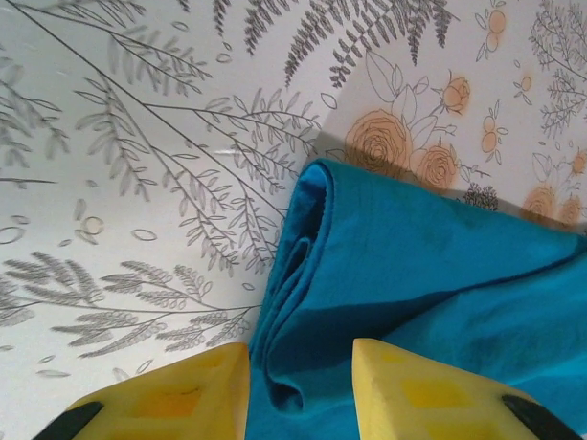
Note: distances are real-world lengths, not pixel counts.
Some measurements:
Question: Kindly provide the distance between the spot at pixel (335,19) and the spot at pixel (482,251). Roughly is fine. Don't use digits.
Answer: fourteen centimetres

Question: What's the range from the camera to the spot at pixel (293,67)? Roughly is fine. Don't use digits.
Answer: fourteen centimetres

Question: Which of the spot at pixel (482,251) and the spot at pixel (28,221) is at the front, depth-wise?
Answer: the spot at pixel (28,221)

